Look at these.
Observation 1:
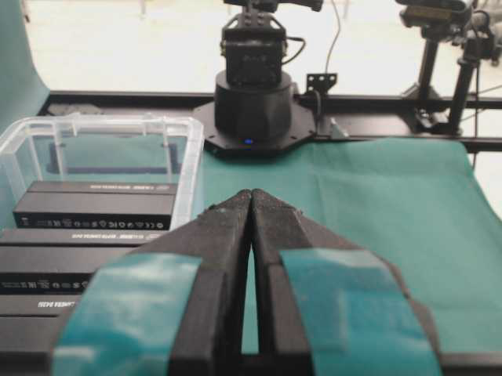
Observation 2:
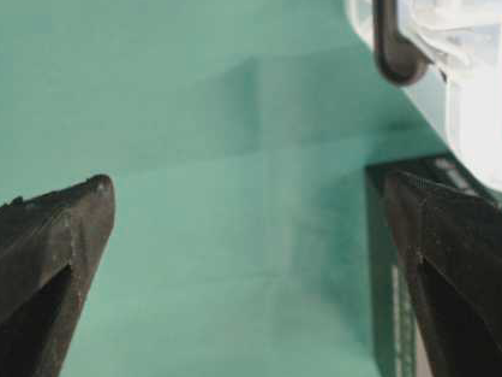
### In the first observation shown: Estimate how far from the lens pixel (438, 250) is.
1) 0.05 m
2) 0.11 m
2) 0.11 m

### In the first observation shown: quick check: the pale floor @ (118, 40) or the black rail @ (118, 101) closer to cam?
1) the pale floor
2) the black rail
2) the black rail

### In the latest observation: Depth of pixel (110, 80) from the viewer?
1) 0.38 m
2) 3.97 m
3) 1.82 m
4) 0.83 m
1) 0.38 m

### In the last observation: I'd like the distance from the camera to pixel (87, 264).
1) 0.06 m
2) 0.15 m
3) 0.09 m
2) 0.15 m

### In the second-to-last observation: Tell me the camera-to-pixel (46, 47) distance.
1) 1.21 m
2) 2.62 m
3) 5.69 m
2) 2.62 m

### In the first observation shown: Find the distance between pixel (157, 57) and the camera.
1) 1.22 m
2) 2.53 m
2) 2.53 m

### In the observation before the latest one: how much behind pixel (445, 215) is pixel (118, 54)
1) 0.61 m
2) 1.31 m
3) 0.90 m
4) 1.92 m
4) 1.92 m

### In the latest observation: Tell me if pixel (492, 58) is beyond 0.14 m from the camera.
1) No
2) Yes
2) Yes

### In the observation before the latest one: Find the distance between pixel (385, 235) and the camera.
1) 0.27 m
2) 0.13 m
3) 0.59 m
2) 0.13 m

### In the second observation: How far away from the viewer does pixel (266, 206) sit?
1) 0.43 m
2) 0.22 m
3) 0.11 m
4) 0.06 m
1) 0.43 m

